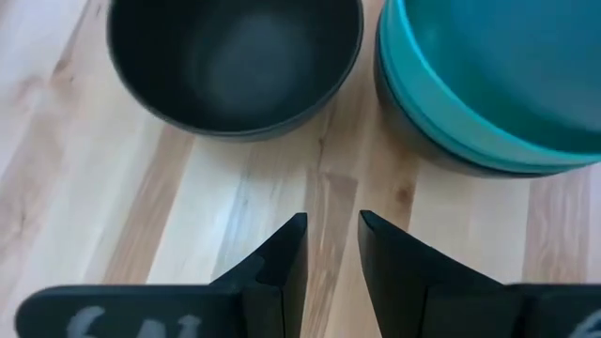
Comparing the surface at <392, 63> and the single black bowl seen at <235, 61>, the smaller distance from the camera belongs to the surface at <392, 63>.
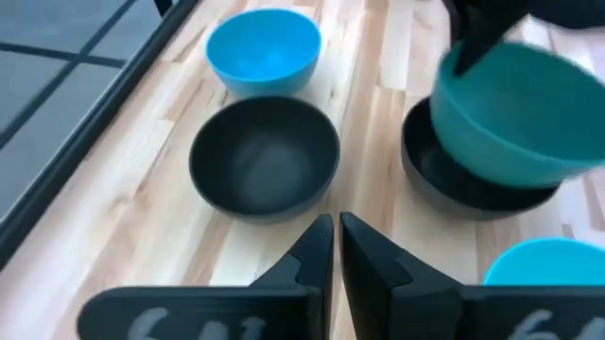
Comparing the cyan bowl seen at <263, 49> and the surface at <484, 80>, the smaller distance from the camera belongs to the surface at <484, 80>.
